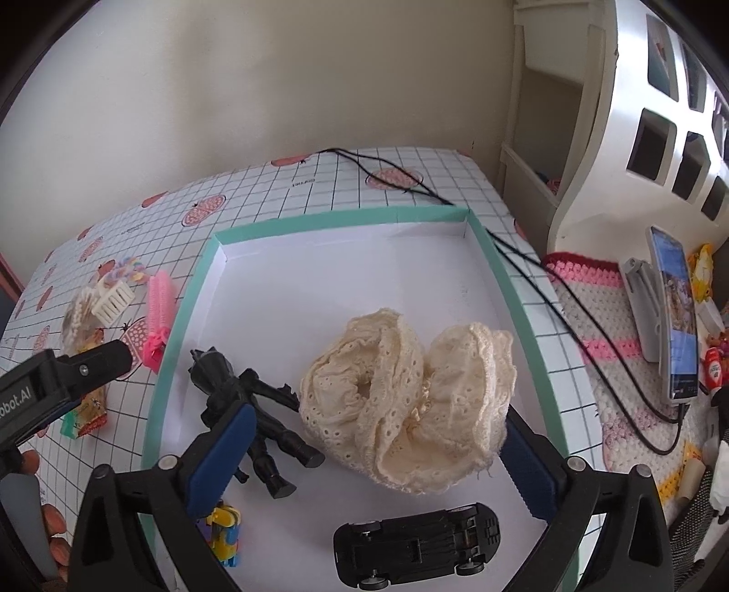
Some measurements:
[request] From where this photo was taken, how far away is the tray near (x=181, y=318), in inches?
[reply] 6.7 inches, roughly.
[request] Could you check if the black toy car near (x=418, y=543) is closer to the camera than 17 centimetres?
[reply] yes
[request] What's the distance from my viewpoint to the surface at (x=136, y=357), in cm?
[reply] It's roughly 18.7 centimetres from the lens.
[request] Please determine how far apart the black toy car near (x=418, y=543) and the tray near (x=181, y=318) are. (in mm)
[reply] Best guess: 200 millimetres.
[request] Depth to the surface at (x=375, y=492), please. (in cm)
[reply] Looks like 12.8 centimetres.
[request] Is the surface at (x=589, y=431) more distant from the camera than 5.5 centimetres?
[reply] yes
